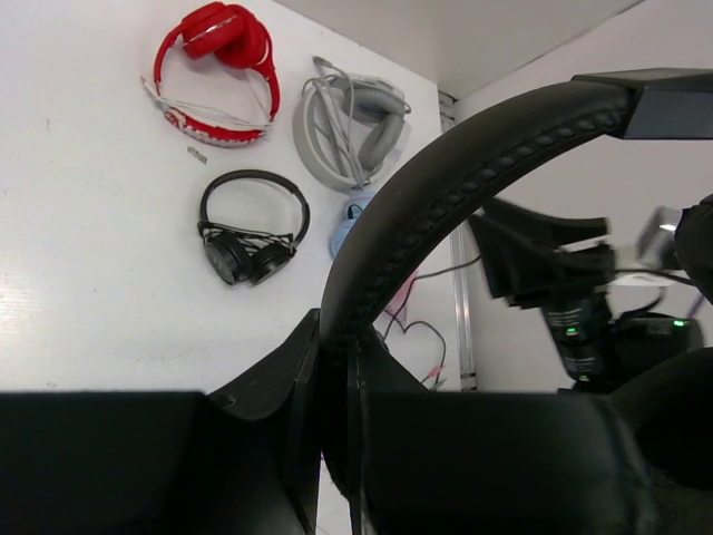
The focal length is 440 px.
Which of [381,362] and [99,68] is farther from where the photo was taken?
[99,68]

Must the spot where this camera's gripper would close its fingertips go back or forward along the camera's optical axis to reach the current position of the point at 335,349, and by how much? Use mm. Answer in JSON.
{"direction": "back", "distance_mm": 43}

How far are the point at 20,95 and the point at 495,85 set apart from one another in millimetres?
899

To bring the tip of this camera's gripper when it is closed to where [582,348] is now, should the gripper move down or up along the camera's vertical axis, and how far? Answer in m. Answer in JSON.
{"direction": "down", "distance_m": 0.055}

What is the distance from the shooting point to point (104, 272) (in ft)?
1.694

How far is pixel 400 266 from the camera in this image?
0.298ft

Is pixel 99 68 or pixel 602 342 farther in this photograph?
pixel 99 68

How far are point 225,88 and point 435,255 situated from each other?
0.505 m

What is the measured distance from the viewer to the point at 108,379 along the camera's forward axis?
19.81 inches

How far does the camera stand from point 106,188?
20.86 inches

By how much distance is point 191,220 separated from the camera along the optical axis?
1.943 ft

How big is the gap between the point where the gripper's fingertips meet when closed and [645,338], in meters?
0.345

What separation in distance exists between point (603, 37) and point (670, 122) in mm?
942

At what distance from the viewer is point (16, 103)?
19.04 inches

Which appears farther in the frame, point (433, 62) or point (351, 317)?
point (433, 62)

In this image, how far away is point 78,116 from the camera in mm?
522

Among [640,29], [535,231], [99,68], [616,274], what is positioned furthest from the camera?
[640,29]

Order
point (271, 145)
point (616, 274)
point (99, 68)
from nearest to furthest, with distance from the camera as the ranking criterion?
1. point (616, 274)
2. point (99, 68)
3. point (271, 145)

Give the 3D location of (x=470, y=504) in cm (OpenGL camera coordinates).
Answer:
(0.8, -1.6, -2.9)

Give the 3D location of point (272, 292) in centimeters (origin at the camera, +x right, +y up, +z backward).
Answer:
(-12.6, -3.1, -65.6)

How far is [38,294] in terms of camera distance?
0.472 metres

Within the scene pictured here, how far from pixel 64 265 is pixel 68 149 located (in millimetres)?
138

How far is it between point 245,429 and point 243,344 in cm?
59.6

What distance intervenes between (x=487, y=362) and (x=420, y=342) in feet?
0.703

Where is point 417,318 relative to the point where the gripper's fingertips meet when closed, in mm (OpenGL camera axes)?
(123, -74, -701)

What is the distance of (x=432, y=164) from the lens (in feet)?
0.287

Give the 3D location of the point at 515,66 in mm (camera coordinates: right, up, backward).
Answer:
(348, 450, -952)
